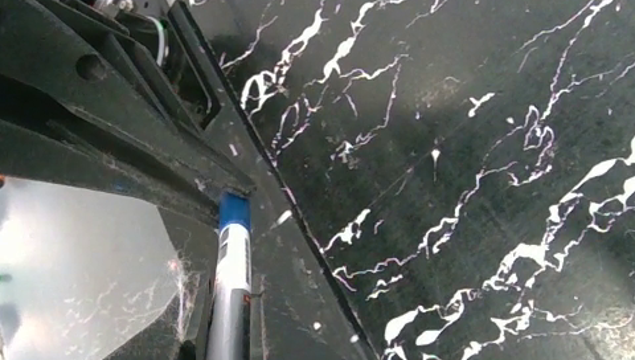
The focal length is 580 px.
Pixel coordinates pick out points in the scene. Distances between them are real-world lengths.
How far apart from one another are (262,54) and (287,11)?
0.117 ft

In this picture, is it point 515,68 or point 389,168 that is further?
point 389,168

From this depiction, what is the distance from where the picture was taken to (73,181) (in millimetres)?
183

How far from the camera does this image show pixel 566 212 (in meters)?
0.276

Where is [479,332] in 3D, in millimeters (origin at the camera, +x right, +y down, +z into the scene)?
(81, 78, 295)

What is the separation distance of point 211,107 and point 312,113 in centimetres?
10.8

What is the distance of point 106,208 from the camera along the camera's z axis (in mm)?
549

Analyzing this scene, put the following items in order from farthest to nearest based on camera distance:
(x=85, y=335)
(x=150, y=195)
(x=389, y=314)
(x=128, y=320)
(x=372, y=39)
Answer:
(x=85, y=335), (x=128, y=320), (x=372, y=39), (x=389, y=314), (x=150, y=195)

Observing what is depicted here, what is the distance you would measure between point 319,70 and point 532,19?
0.448 feet

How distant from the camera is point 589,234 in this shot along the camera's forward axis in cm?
26.8

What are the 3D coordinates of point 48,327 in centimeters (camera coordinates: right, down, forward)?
(-30.5, 16.7, 61.3)

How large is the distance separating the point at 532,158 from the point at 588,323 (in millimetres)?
81

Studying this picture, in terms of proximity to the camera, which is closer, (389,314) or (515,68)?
(515,68)

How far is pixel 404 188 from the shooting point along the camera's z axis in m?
0.333

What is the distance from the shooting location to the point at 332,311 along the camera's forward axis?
1.180ft

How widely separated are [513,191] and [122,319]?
37.5 centimetres

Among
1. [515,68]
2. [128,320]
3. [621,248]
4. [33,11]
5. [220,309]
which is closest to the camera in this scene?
[220,309]

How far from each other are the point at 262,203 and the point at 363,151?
0.307 ft

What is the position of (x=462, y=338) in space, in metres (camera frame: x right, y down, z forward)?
(0.074, 0.082, 0.300)

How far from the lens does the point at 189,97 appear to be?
474 mm

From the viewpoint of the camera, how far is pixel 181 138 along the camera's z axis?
0.200m

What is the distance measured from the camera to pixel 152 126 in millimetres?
187
